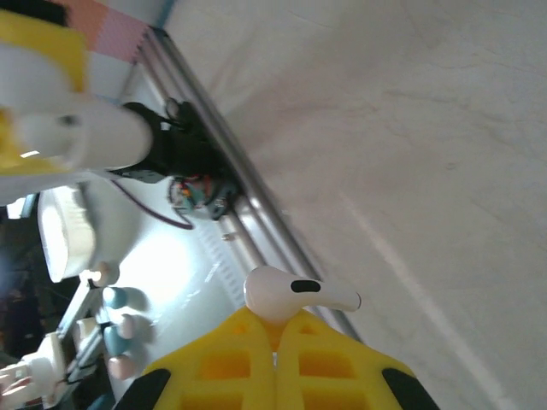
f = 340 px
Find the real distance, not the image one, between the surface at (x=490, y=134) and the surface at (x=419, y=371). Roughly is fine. Roughly 207 millimetres.
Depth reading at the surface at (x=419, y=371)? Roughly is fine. Roughly 292 millimetres.
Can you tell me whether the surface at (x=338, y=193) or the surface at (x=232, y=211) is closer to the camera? The surface at (x=338, y=193).
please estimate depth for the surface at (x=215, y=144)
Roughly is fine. Roughly 479 millimetres.
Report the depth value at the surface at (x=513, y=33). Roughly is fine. Roughly 249 millimetres.
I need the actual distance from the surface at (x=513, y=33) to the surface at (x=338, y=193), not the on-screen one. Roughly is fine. Roughly 189 millimetres.
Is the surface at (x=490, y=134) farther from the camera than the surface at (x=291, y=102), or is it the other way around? The surface at (x=291, y=102).
